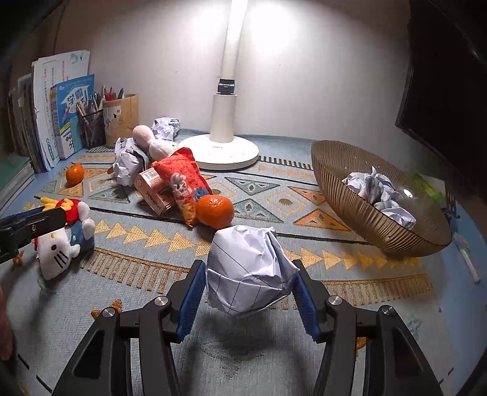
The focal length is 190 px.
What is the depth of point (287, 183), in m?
0.296
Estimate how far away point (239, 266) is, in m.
0.095
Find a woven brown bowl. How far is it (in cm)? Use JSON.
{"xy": [335, 160], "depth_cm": 30.6}
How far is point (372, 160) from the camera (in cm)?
30.8
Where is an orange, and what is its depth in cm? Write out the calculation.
Location: (215, 212)
Endpoints: (196, 212), (234, 212)
Apparent size = 234 - 196 = 38 px
Actual size ≈ 3.8 cm
Distance = focal length · actual size / apparent size = 190 · 3.8 / 38 = 19.0 cm
